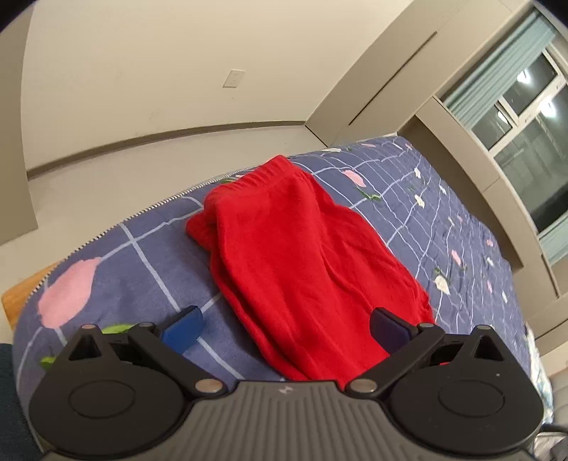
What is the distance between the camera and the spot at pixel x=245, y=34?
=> 756 millimeters
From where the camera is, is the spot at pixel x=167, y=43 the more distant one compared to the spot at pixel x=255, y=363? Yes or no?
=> yes
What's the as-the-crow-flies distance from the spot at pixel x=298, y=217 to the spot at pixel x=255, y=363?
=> 106 millimeters
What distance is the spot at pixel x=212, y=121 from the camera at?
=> 1110 millimeters
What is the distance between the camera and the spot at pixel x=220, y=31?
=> 677 millimeters
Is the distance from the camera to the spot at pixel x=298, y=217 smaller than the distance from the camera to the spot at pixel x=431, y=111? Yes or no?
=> yes
